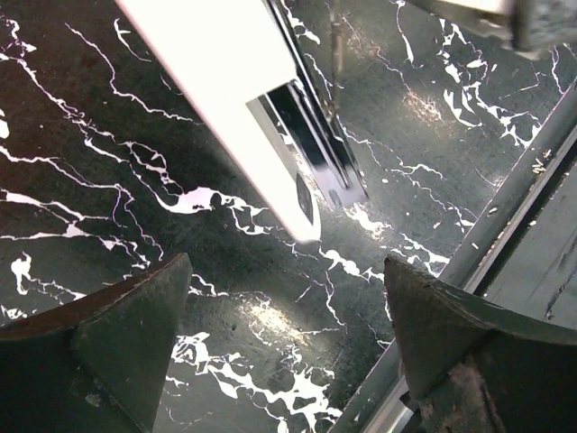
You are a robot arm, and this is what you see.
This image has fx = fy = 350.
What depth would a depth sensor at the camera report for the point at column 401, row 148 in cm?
24.7
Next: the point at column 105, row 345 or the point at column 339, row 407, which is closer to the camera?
point at column 105, row 345
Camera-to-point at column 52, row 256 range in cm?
20.0
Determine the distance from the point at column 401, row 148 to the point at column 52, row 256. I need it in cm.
23.1
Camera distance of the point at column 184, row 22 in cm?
7.8
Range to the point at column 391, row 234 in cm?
25.2
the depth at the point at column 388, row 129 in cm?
24.3
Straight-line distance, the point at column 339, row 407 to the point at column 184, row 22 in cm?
26.1
